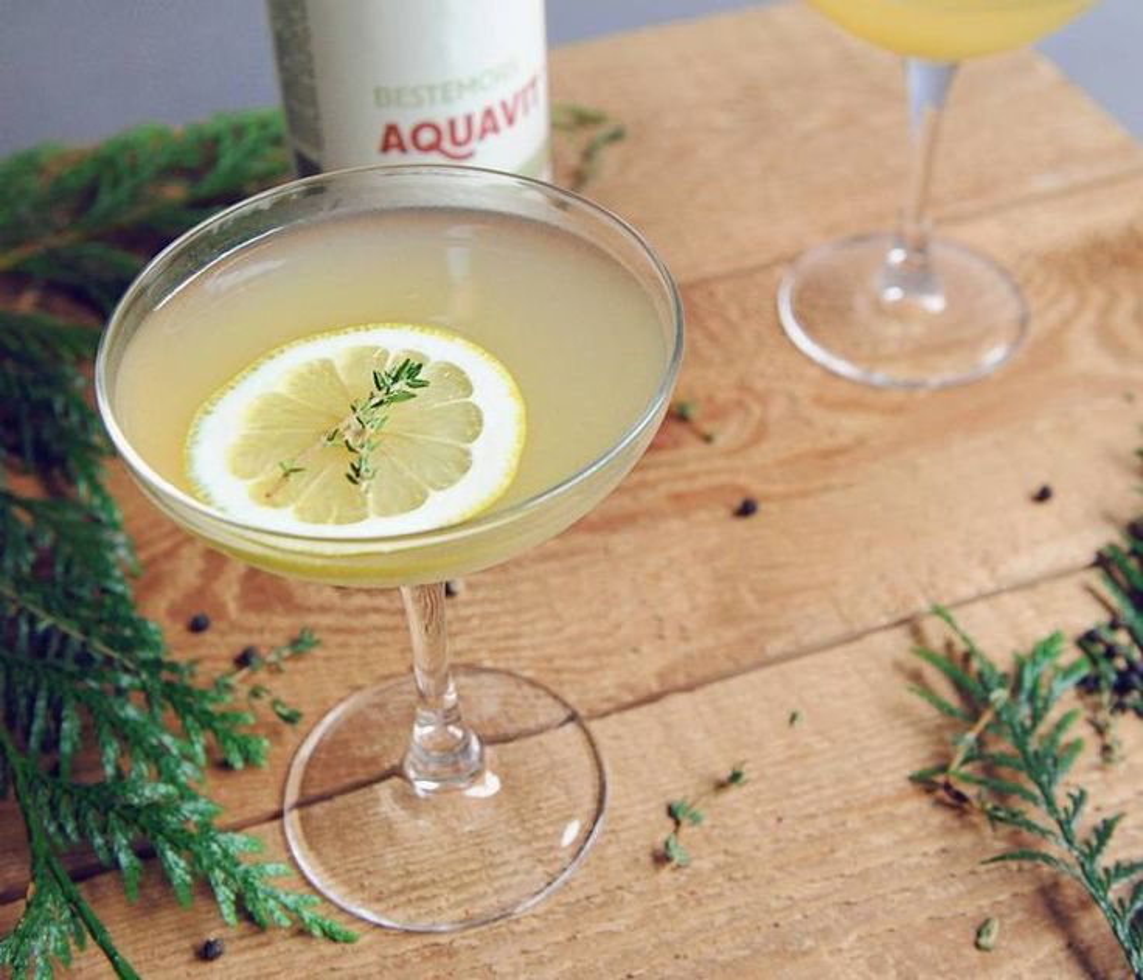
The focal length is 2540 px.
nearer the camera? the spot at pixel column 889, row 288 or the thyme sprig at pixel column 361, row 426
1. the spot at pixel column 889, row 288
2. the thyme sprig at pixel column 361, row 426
2.

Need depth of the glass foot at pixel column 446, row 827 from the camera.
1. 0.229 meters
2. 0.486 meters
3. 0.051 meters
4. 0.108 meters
2.

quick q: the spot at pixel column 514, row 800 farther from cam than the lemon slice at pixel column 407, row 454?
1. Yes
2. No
1.

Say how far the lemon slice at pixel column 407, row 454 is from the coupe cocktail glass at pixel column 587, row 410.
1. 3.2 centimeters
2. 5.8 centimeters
1.

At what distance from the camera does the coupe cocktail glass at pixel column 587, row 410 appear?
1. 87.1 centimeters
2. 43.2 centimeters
2.

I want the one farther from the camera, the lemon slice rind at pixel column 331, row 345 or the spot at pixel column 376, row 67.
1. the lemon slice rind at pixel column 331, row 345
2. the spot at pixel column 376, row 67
2.

